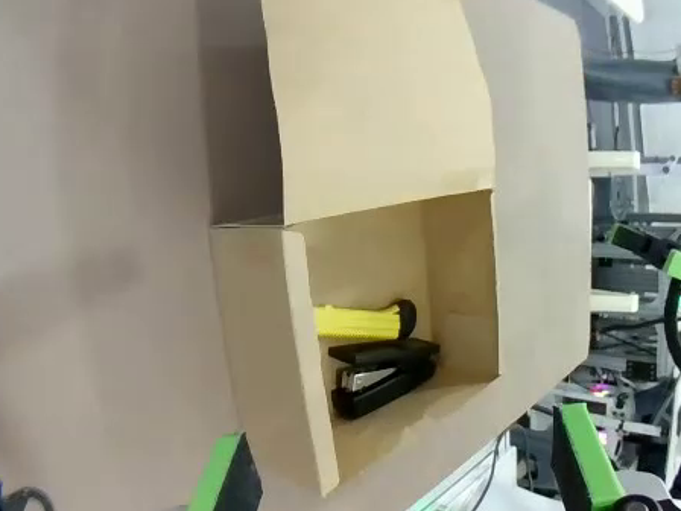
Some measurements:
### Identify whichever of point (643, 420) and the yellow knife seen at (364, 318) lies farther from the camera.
Point (643, 420).

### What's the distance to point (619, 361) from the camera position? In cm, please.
~232.4 cm.

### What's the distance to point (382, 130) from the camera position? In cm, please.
~36.7 cm.

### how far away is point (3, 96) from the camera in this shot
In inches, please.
~10.5 in.

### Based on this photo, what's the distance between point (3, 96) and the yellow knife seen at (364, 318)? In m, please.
~0.330 m.

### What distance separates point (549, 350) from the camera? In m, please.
~0.779 m.

